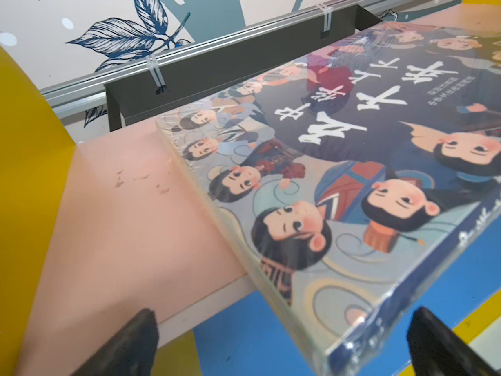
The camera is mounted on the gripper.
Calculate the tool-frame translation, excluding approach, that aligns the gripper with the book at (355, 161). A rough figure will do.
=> 3 cm to the right / 3 cm up
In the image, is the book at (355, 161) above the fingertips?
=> yes
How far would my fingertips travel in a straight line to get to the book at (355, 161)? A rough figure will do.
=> 7 cm
